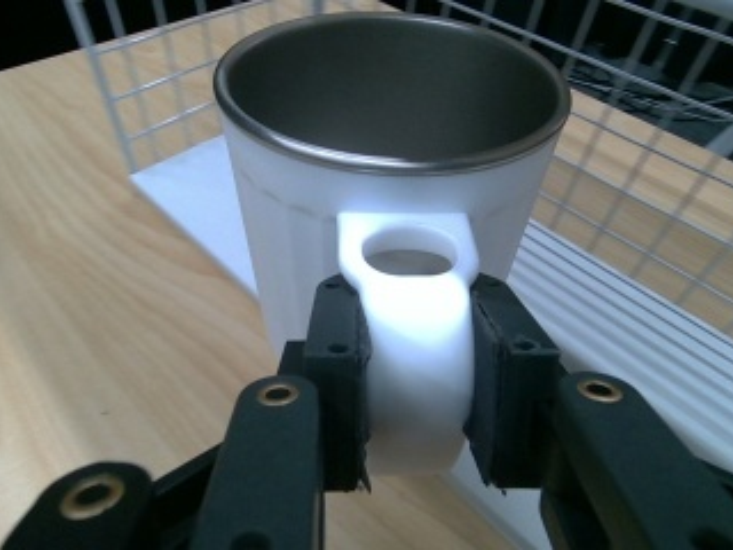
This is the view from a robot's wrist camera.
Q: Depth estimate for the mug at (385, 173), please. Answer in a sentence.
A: From the lens, the mug at (385, 173) is about 3.3in away.
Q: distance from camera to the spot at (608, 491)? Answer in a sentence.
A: Seen from the camera, the spot at (608, 491) lies at a depth of 2.1in.
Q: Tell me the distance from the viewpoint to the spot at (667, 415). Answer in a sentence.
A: Relative to the camera, the spot at (667, 415) sits at a depth of 8.5in.
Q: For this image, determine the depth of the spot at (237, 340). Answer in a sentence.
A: In camera coordinates, the spot at (237, 340) has a depth of 9.8in.
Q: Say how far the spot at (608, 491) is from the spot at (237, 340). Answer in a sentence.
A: The real-world distance between the spot at (608, 491) and the spot at (237, 340) is approximately 8.5in.
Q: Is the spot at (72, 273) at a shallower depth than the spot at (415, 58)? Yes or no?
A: no
